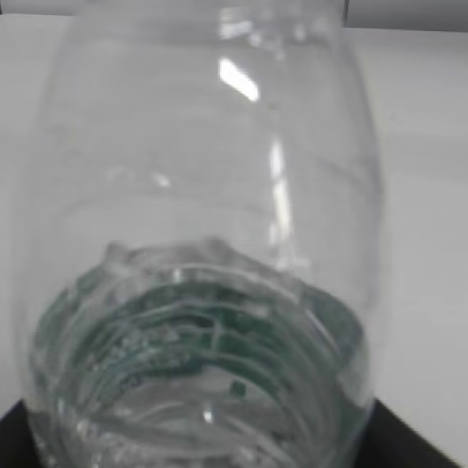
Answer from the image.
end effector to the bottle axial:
155 millimetres
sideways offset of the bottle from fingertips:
Right by 4 millimetres
